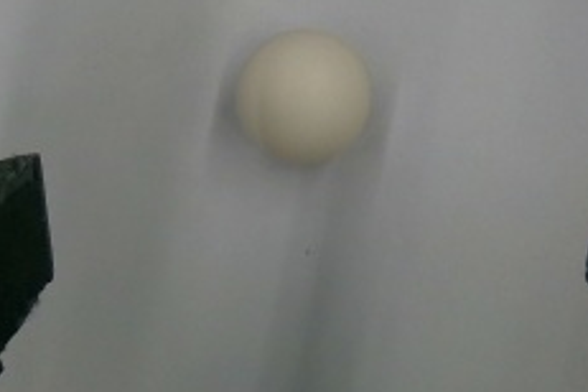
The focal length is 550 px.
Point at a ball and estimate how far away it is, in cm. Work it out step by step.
Position in the image: (304, 98)
Edges: (241, 70), (368, 123)
Apparent size = √((368 − 241)² + (123 − 70)²) = 138 px
True size ≈ 4.1 cm
Depth = focal length × true size ÷ apparent size = 550 × 4.1 ÷ 138 = 16.3 cm
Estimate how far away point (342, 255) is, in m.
0.185
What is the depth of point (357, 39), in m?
0.192
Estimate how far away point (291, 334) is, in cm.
18.5
